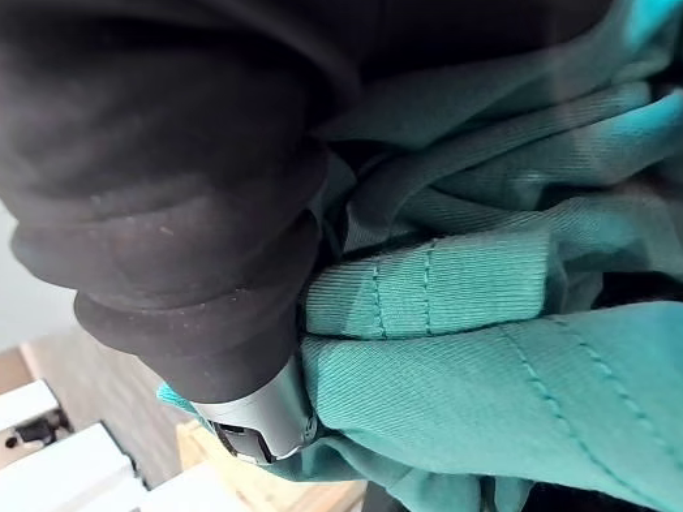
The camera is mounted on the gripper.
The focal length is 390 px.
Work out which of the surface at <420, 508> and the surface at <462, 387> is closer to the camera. The surface at <462, 387>.
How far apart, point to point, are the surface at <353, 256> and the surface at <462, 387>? Roughly 1.3 inches.
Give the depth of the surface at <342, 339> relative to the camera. Roughly 3.0 inches.
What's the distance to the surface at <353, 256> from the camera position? Roughly 3.2 inches.
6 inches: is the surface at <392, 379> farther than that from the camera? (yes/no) No.
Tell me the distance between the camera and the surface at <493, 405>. Roughly 2.4 inches.
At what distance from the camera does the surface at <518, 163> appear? Roughly 3.1 inches.
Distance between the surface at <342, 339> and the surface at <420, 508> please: Roughly 1.8 inches.
